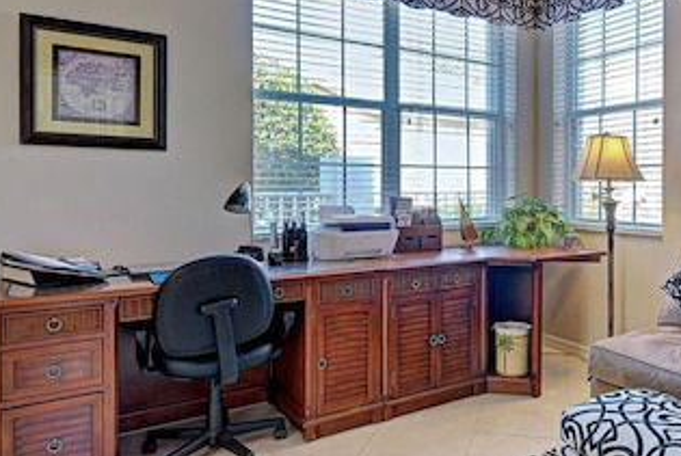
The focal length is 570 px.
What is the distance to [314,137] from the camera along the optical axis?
11.0 feet

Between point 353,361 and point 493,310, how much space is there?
3.59 ft

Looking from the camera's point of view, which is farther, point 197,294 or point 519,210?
point 519,210

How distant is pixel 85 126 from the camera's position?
9.34 feet

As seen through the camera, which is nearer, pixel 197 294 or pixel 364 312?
pixel 197 294

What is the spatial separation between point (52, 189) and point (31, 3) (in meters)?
0.80

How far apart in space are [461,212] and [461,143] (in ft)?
1.71

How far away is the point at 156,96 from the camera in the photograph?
2.94 metres

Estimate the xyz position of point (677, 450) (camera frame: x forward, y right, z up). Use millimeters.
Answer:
(1344, 877, -580)

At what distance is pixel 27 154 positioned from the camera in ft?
9.12

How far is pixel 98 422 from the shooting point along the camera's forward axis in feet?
7.79

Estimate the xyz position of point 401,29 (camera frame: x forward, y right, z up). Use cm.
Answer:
(356, 41, 127)

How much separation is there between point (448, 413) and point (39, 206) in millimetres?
2112

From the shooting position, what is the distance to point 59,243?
284cm

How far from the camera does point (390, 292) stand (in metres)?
2.82

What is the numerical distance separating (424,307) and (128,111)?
1.70 metres

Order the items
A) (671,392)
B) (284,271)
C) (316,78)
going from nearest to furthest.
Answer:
1. (671,392)
2. (284,271)
3. (316,78)

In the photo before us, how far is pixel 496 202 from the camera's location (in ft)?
12.8

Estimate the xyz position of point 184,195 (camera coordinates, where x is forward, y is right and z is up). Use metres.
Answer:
(3.04, -0.72, 0.17)

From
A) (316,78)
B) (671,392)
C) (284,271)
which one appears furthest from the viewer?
(316,78)

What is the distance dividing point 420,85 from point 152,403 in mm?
2340

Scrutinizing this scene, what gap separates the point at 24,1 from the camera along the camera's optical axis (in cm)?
273
